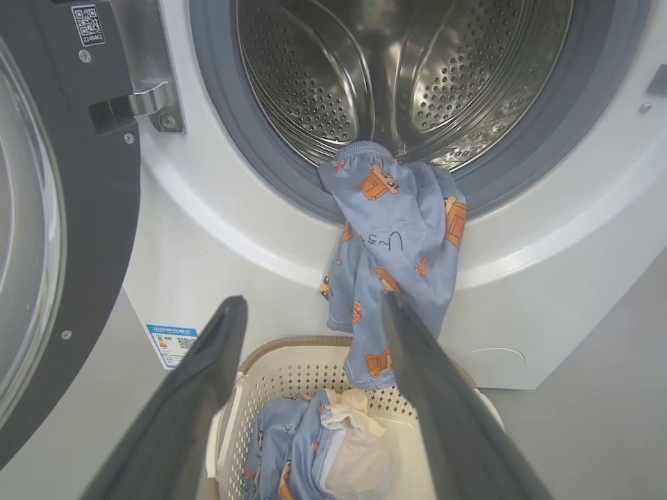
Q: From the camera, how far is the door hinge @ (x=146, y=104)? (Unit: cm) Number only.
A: 23.2
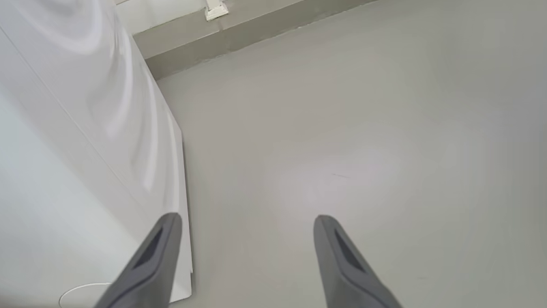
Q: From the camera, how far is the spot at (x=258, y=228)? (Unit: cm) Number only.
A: 53.9
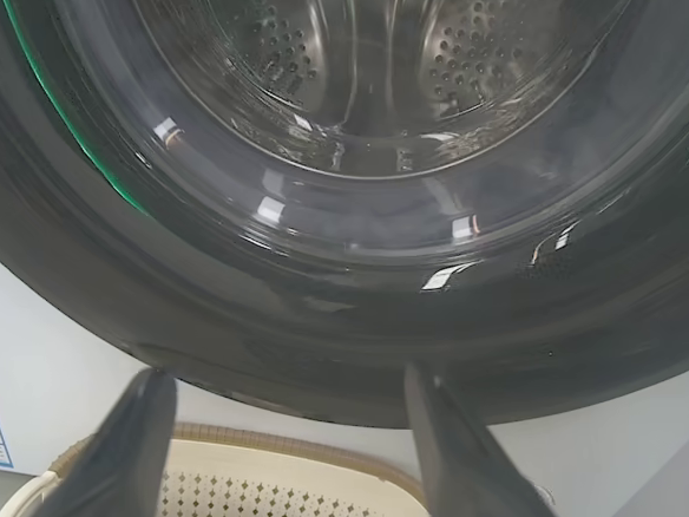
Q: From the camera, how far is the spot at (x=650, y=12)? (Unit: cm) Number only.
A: 26.2
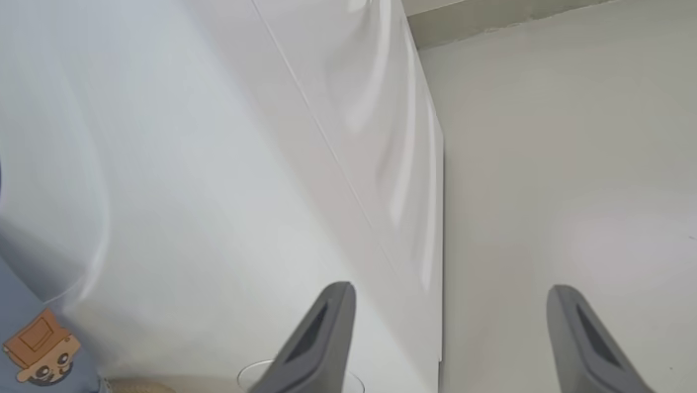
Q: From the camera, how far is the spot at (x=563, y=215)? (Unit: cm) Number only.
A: 53.1
